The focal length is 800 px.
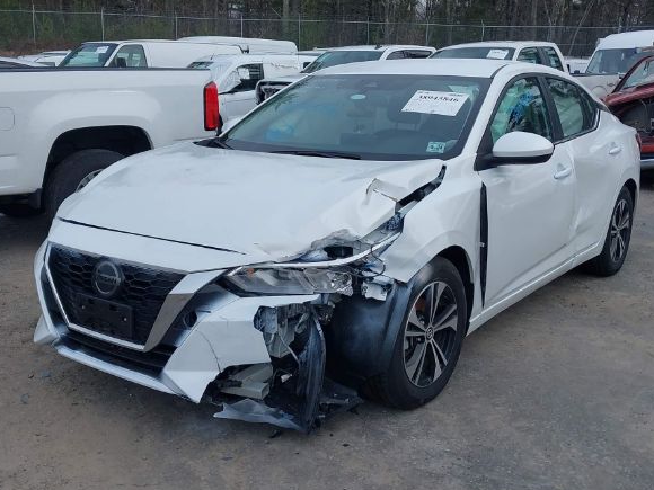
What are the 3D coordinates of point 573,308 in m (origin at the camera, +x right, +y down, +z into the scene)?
(1.71, 0.44, 5.55)

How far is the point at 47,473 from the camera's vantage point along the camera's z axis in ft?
11.0

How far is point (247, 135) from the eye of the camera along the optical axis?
196 inches

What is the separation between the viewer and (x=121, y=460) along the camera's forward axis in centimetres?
346

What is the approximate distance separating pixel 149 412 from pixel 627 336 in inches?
117

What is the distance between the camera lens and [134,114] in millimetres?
6913

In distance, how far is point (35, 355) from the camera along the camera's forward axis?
4.55m

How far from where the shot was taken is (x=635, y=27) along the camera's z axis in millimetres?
31225

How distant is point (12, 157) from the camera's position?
628 cm

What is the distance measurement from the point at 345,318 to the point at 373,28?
3214 centimetres

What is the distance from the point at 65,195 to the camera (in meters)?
6.63

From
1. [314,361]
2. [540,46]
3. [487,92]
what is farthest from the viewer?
[540,46]

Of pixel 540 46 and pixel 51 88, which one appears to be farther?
pixel 540 46

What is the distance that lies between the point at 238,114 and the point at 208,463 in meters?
9.27

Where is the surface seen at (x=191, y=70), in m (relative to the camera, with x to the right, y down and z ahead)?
(-1.26, -1.62, 7.49)

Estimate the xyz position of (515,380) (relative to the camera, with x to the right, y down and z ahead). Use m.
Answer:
(1.02, 0.73, 4.32)

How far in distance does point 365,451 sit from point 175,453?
0.83 metres

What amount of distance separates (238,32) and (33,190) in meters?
26.4

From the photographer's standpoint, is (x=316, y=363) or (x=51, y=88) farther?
(x=51, y=88)

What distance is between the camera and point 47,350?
4.60 meters

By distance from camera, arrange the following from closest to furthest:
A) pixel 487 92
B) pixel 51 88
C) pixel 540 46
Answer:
pixel 487 92 < pixel 51 88 < pixel 540 46

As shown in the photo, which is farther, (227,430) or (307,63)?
(307,63)

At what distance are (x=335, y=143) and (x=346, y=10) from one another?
41905mm
